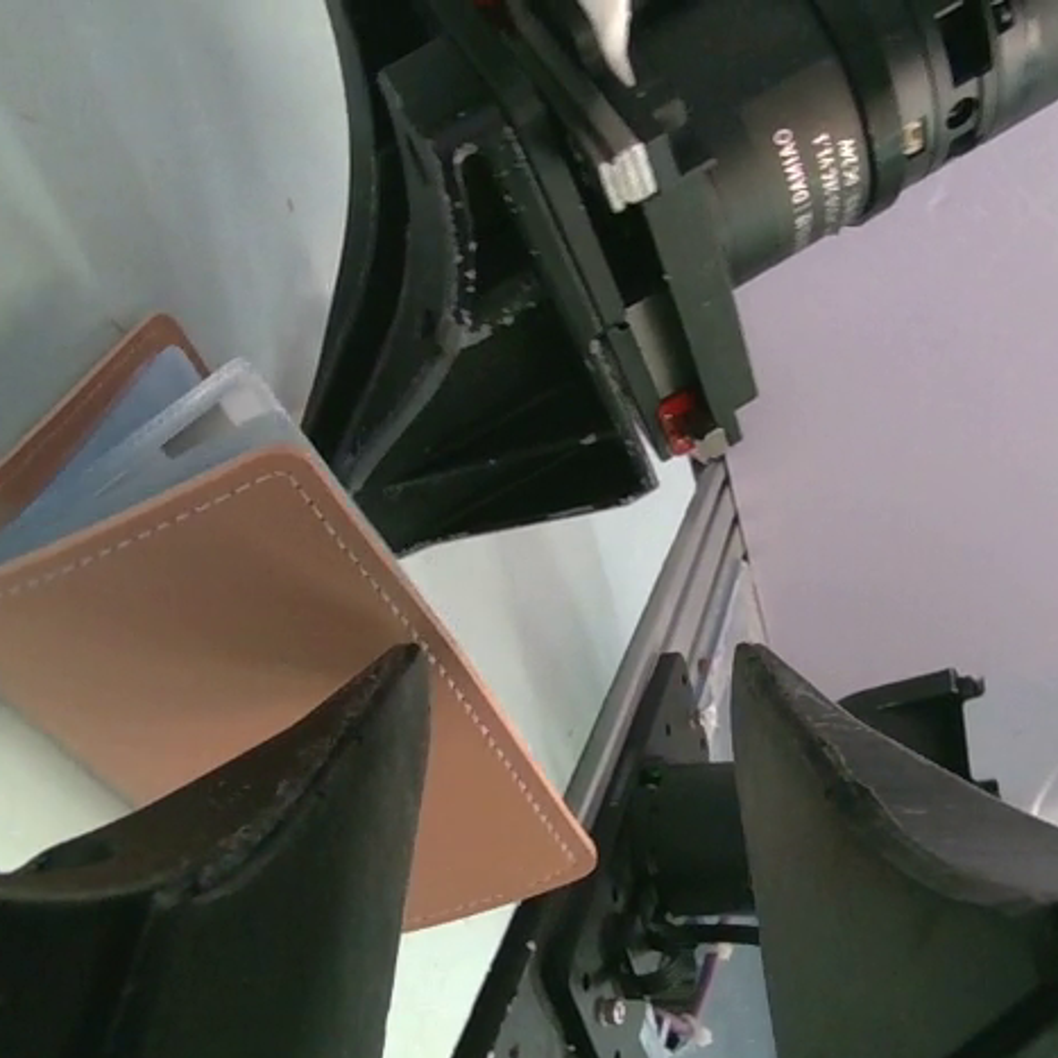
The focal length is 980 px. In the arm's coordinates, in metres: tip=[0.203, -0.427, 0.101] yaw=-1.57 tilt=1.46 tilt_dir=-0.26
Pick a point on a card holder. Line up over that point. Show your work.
Card holder: pixel (191, 610)
Spot straight below the gripper: (114, 718)
Gap right in the picture ≈ -0.036 m, ignoring height (the point only appears right of the landing spot because of the viewpoint)
Gap up in the picture ≈ 0.003 m
Picture right, in the arm's axes = (cos(yaw), sin(yaw)) = (cos(-1.57), sin(-1.57)) = (0.001, -1.000)
Picture up, in the arm's axes = (-sin(yaw), cos(yaw)) = (1.000, 0.001)
Move = gap right * picture right + gap up * picture up = -0.036 * (0.001, -1.000) + 0.003 * (1.000, 0.001) = (0.003, 0.036) m
New position = tip + move = (0.203, -0.427) + (0.003, 0.036) = (0.206, -0.391) m
Distance to move = sqrt(0.003^2 + 0.036^2) = 0.036 m
Lined up before the move (within 0.02 m)? 0.036 >= 0.02, so no
